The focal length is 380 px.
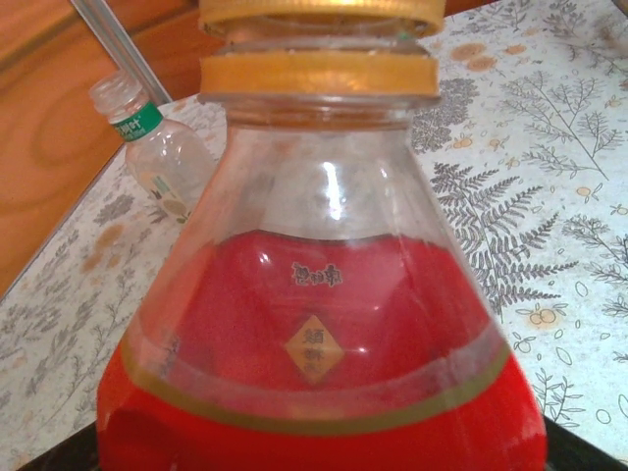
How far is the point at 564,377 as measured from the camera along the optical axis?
0.643 feet

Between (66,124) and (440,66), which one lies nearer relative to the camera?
(440,66)

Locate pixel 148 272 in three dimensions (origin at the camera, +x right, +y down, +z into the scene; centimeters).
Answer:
(-16.9, 3.8, 38.9)

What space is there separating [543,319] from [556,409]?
5.0 centimetres

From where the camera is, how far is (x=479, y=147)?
0.334 metres

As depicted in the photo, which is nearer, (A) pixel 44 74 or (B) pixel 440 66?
(B) pixel 440 66

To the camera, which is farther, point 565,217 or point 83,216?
point 83,216

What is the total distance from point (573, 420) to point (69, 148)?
716mm

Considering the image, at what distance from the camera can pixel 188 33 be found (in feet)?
2.179

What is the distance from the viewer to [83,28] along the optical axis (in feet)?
2.154

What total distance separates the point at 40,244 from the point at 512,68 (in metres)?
0.658

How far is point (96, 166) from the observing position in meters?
0.659

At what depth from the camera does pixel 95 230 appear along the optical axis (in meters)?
0.491

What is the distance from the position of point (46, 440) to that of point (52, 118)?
1.635 ft

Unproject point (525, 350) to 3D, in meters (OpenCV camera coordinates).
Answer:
(0.117, 0.065, 0.211)

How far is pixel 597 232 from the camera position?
0.243 m

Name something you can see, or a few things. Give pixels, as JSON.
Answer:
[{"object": "orange cap", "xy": [319, 15]}, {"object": "clear bottle", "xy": [158, 158]}]

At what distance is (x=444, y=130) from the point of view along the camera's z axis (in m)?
0.368
